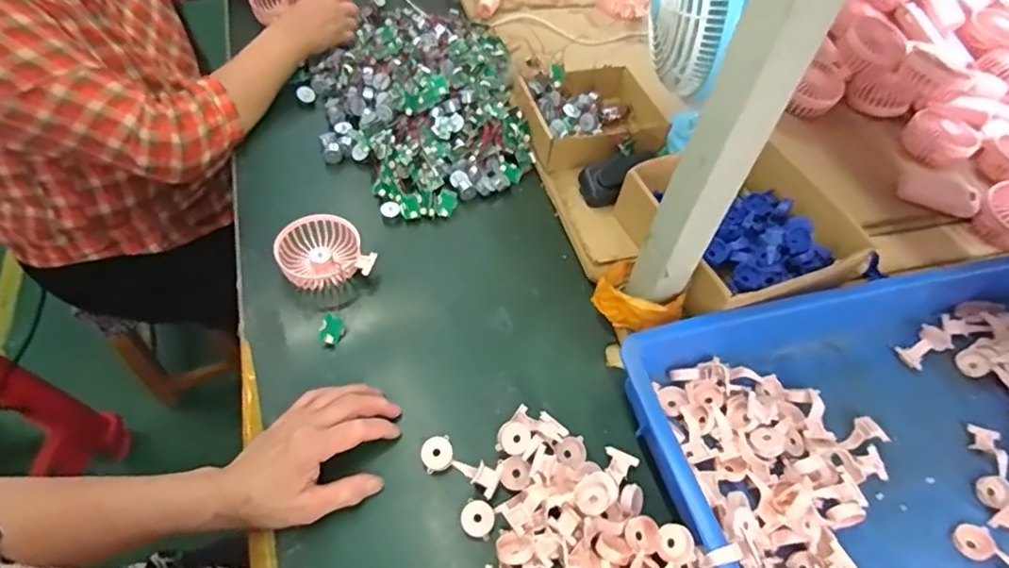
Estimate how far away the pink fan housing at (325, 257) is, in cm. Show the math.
Opposite edges: (272, 253), (377, 253)
True span ≈ 11.5 cm
Apparent span = 377 − 272 = 105 px
Focal length ≈ 590 px
Distance from the camera = focal length × true span / apparent span = 590 × 11.5 / 105 = 64.6 cm
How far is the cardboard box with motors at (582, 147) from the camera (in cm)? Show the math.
Opposite edges: (531, 145), (665, 117)
True span ≈ 17.9 cm
Apparent span = √((665 − 531)² + (145 − 117)²) = 137 px
Distance from the camera = focal length × true span / apparent span = 590 × 17.9 / 137 = 77.1 cm
